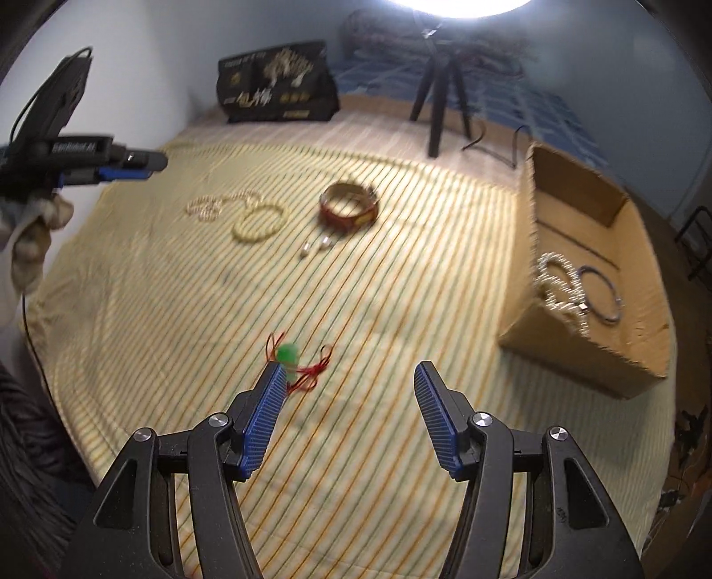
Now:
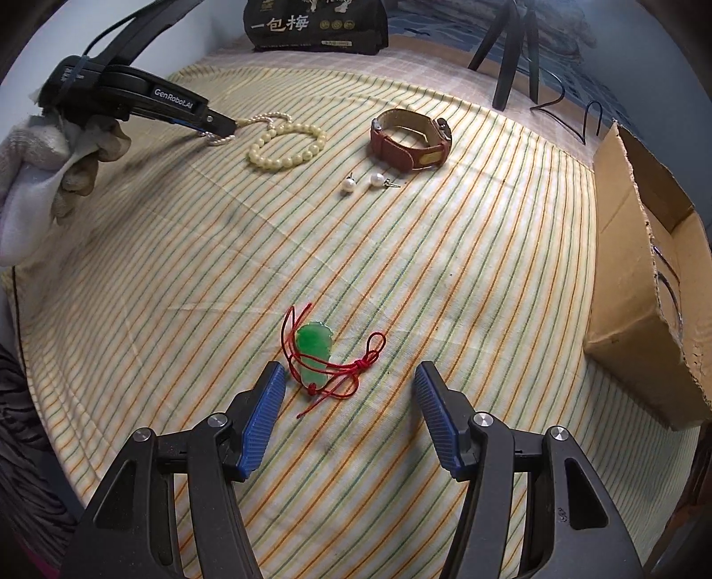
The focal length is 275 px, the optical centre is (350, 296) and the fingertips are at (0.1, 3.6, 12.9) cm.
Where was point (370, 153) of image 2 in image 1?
[320, 222]
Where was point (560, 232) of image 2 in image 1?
[473, 255]
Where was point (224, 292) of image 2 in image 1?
[227, 330]
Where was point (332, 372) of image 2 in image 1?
[300, 373]
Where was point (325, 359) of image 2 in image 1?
[295, 365]
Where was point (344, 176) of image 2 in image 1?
[302, 242]
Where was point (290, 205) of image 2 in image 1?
[266, 268]
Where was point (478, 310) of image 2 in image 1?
[398, 324]
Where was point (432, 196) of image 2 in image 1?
[364, 249]
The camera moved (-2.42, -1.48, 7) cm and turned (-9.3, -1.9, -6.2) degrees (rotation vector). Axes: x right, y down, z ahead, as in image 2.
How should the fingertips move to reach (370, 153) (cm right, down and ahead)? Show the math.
In image 1: (320, 222)
Lens distortion: too large to triangulate
Estimated depth ≈ 17.7 cm
Right of the camera ≈ 1.5 cm
Down from the camera ≈ -10.2 cm
Offset = (right, down, depth) − fingertips = (1.5, -10.2, 17.7) − (0.1, 3.6, 12.9) = (1.4, -13.8, 4.8) cm
Would the fingertips close on that exact spot? no
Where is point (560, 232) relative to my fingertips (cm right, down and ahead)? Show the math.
In image 1: (473, 255)
Lens distortion: too large to triangulate
Estimated depth ≈ 14.9 cm
Right of the camera ≈ 15.0 cm
Down from the camera ≈ -4.5 cm
Offset = (right, down, depth) − fingertips = (15.0, -4.5, 14.9) − (0.1, 3.6, 12.9) = (14.9, -8.1, 2.0) cm
Would the fingertips close on that exact spot? no
